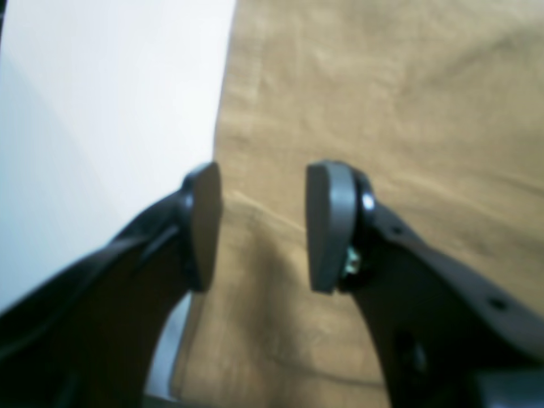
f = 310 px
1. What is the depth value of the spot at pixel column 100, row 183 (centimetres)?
about 19.6 cm
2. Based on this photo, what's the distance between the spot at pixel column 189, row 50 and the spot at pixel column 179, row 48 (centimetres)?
about 0.6 cm
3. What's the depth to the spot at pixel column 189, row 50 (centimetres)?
about 18.7 cm
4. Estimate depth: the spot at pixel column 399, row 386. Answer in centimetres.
about 7.7 cm
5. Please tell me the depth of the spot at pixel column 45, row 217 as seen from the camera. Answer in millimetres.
about 201 mm
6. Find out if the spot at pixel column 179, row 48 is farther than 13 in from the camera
no
